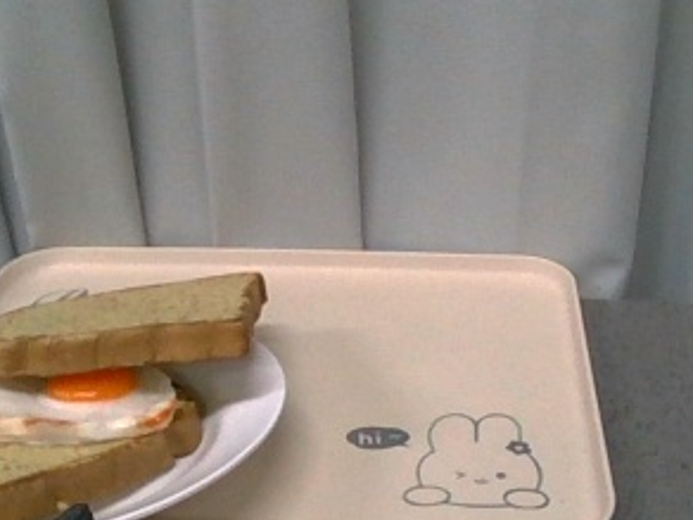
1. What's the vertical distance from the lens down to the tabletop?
31.2 cm
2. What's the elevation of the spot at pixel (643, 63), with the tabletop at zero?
14.9 cm
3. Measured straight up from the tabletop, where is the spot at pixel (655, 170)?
7.7 cm
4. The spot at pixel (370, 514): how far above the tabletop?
0.0 cm
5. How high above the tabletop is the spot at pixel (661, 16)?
17.3 cm
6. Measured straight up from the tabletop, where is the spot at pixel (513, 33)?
16.6 cm
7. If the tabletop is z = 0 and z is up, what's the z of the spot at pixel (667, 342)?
0.0 cm
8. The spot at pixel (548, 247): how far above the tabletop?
2.7 cm
